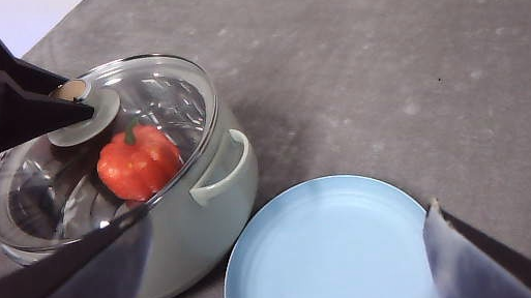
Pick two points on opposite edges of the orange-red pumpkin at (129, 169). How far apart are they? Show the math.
True size ~ 7.6 cm
Endpoints: (110, 189), (165, 134)
Size in the image = sqrt((165 - 110)**2 + (189 - 134)**2) = 78 px
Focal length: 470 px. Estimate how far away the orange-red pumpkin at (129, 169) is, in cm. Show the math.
Distance from the camera = focal length * true size / size in the image = 470 * 7.6 / 78 = 45.8 cm
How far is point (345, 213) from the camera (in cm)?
46.4
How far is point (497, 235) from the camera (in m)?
0.411
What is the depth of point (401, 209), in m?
0.440
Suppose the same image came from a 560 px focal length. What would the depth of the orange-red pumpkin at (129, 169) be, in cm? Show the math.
Distance from the camera = focal length * true size / size in the image = 560 * 7.6 / 78 = 54.6 cm
